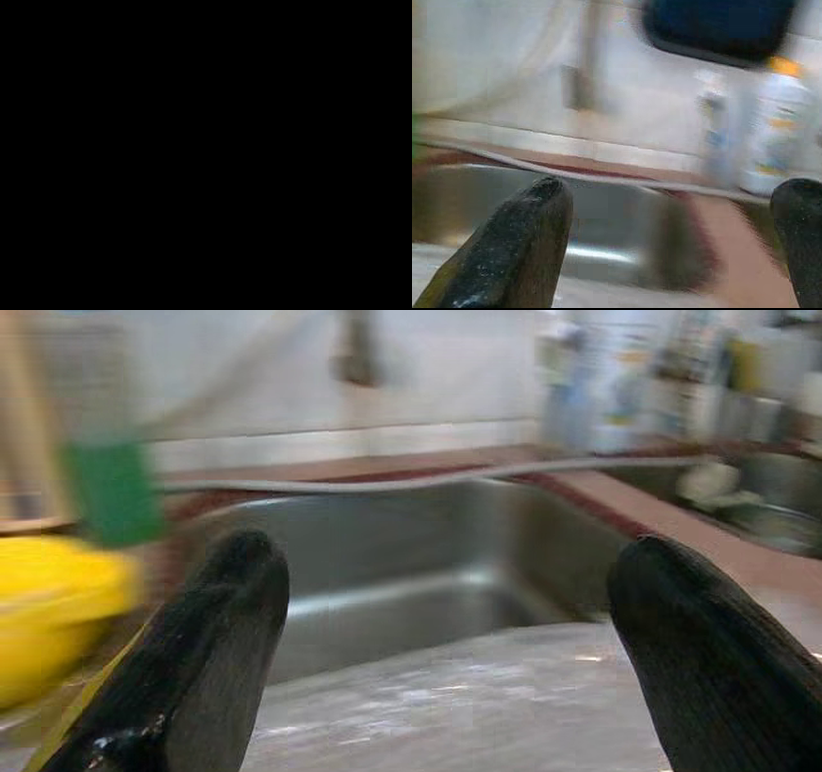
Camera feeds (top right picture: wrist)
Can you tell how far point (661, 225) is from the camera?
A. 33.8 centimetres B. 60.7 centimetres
B
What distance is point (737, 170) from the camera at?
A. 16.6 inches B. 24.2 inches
B
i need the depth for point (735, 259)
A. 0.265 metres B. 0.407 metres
B
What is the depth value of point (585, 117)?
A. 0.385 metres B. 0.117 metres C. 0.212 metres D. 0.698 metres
D
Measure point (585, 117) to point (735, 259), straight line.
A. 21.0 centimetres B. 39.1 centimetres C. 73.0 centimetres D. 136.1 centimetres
B
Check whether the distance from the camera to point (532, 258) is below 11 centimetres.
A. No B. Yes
B
